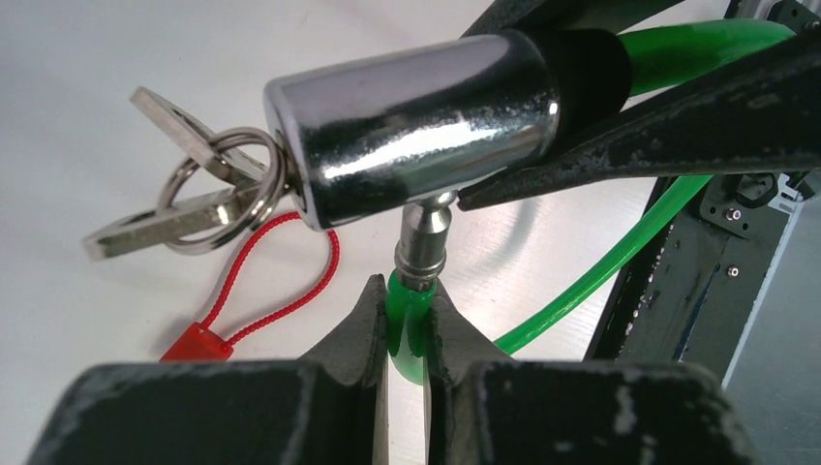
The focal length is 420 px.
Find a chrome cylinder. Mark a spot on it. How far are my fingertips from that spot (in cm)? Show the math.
Where the fingertips would meet: at (408, 283), depth ≈ 14.9 cm
Chrome cylinder: at (400, 125), depth ≈ 5.6 cm
Ahead = object depth - fingertip depth = 5.6 - 14.9 = -9.3 cm
Right of the fingertips ≈ 0.0 cm
Down from the fingertips ≈ -3.2 cm
Straight-line distance = √(ahead² + right² + down²) = √((-9.3)² + 0.0² + (-3.2)²) = 9.8 cm
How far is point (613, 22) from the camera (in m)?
0.082
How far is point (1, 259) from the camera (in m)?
0.256
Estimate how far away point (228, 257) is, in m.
0.285
